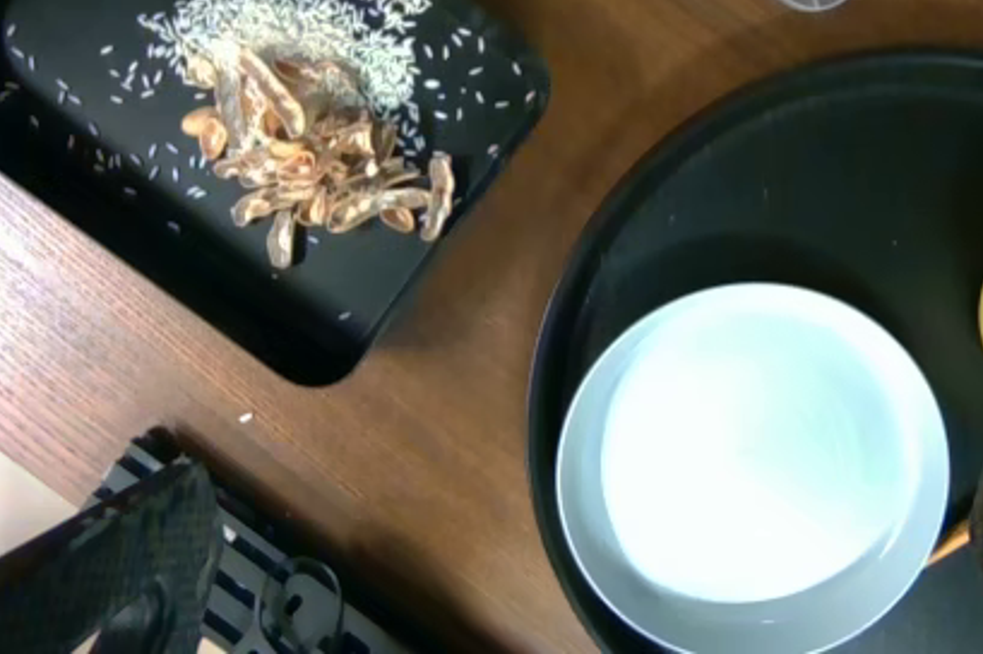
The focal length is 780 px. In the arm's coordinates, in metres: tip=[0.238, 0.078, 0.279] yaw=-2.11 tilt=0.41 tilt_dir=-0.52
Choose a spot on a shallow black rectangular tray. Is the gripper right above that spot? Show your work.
Shallow black rectangular tray: at (1, 6)
Spot straight below the gripper: (606, 264)
Error right in the picture ≈ -0.298 m
Error up in the picture ≈ 0.122 m
Picture right, in the arm's axes = (cos(yaw), sin(yaw)) = (cos(-2.11), sin(-2.11)) = (-0.513, -0.858)
Picture up, in the arm's axes = (-sin(yaw), cos(yaw)) = (0.858, -0.513)
Move = error right × picture right + error up × picture up = -0.298 × (-0.513, -0.858) + 0.122 × (0.858, -0.513) = (0.258, 0.193) m
New position = tip + move = (0.238, 0.078) + (0.258, 0.193) = (0.496, 0.271) m
Length of the move = √(0.258² + 0.193²) = 0.322 m
Lined up (within 0.02 m)? 0.322 ≥ 0.02, so no
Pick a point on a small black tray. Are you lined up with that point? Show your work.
Small black tray: at (849, 186)
Spot straight below the gripper: (606, 264)
Error right in the picture ≈ 0.119 m
Error up in the picture ≈ 0.039 m
Picture right, in the arm's axes = (cos(yaw), sin(yaw)) = (cos(-2.11), sin(-2.11)) = (-0.513, -0.858)
Picture up, in the arm's axes = (-sin(yaw), cos(yaw)) = (0.858, -0.513)
Move = error right × picture right + error up × picture up = 0.119 × (-0.513, -0.858) + 0.039 × (0.858, -0.513) = (-0.028, -0.122) m
New position = tip + move = (0.238, 0.078) + (-0.028, -0.122) = (0.210, -0.044) m
Length of the move = √((-0.028)² + (-0.122)²) = 0.125 m
Lined up (within 0.02 m)? 0.125 ≥ 0.02, so no
